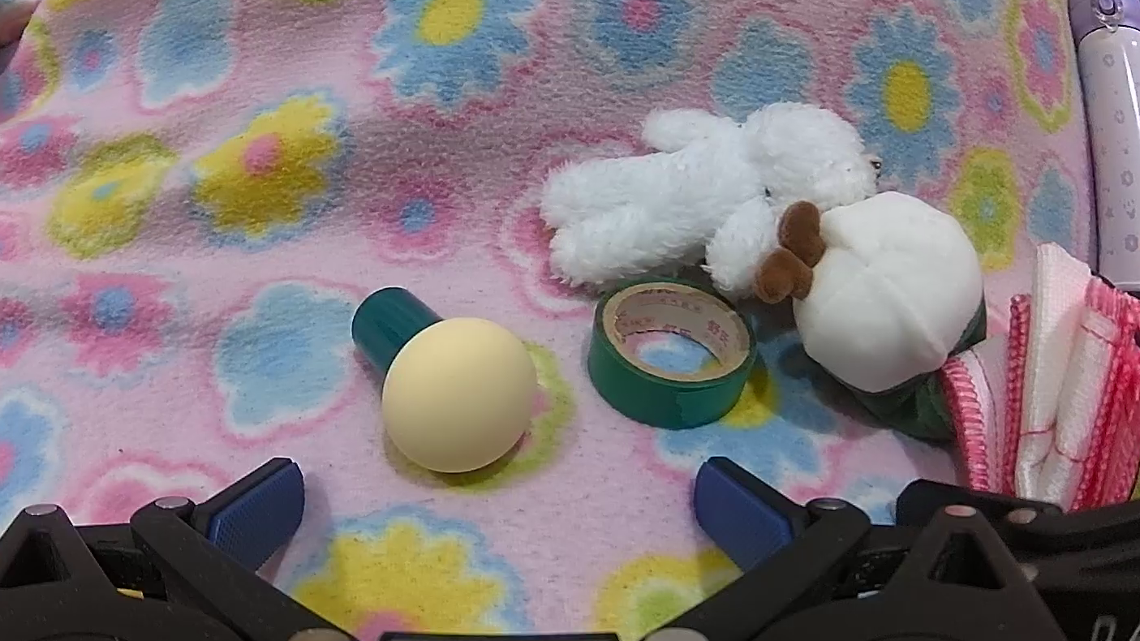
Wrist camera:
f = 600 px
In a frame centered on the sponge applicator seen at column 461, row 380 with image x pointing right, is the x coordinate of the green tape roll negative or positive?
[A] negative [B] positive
B
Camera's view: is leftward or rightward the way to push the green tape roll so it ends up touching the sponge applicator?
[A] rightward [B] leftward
B
